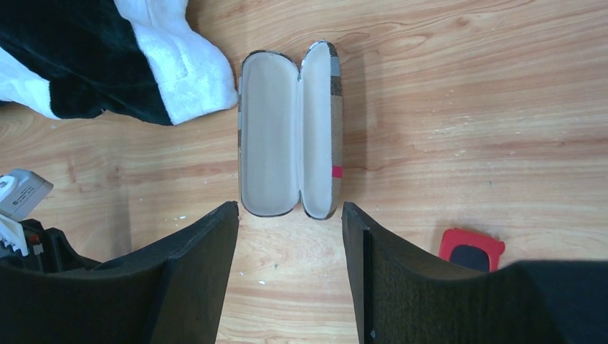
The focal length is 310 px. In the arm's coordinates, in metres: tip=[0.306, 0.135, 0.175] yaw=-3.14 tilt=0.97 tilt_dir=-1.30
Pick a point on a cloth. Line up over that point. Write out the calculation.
Cloth: at (100, 55)
Where the gripper would land: (354, 199)
Offset right in the image: about -0.213 m
Offset up in the image: about 0.131 m
Image right, in the arm's axes = (cos(yaw), sin(yaw)) = (cos(-3.14), sin(-3.14)) = (-1.000, -0.002)
Image up, in the arm's axes = (-sin(yaw), cos(yaw)) = (0.002, -1.000)
Move = offset right * image right + offset up * image up = -0.213 * (-1.000, -0.002) + 0.131 * (0.002, -1.000) = (0.213, -0.131) m
Goal = tip + move = (0.306, 0.135) + (0.213, -0.131) = (0.519, 0.004) m
Distance to move = sqrt(0.213^2 + (-0.131)^2) = 0.250 m
Lined up before the move (within 0.02 m)? 0.250 >= 0.02, so no
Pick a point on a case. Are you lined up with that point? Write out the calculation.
Case: at (290, 96)
Where the gripper would land: (354, 199)
Offset right in the image: about -0.062 m
Offset up in the image: about 0.102 m
Image right, in the arm's axes = (cos(yaw), sin(yaw)) = (cos(-3.14), sin(-3.14)) = (-1.000, -0.002)
Image up, in the arm's axes = (-sin(yaw), cos(yaw)) = (0.002, -1.000)
Move = offset right * image right + offset up * image up = -0.062 * (-1.000, -0.002) + 0.102 * (0.002, -1.000) = (0.062, -0.102) m
Goal = tip + move = (0.306, 0.135) + (0.062, -0.102) = (0.368, 0.033) m
Distance to move = sqrt(0.062^2 + (-0.102)^2) = 0.119 m
Lined up (within 0.02 m)? 0.119 >= 0.02, so no
